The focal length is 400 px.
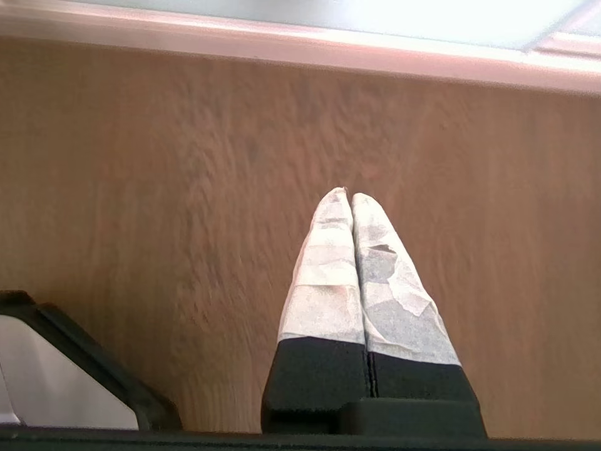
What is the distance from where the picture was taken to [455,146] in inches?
30.34

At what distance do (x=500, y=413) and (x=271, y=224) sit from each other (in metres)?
0.564

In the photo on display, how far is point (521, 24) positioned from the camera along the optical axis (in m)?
0.631

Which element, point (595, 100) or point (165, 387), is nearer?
point (165, 387)

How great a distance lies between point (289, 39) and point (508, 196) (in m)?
0.510

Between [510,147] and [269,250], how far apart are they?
52.1cm

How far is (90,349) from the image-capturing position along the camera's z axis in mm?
459

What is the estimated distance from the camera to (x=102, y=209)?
2.219 ft

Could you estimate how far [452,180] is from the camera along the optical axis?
764mm

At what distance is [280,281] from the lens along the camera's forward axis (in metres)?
0.706

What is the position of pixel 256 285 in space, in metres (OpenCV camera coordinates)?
(-0.076, 0.105, 0.700)

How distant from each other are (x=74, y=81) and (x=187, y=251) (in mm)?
348

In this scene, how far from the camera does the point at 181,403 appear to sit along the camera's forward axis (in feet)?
2.192

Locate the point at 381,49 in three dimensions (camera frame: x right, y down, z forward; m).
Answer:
(0.143, -0.309, 0.701)

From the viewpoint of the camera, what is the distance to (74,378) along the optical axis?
0.426 metres

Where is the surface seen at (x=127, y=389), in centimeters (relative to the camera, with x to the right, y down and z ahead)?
(-19.3, 18.3, 45.0)

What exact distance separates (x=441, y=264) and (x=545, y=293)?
234 mm

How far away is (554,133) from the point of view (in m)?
0.809

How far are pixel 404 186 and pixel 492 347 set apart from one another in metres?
0.353
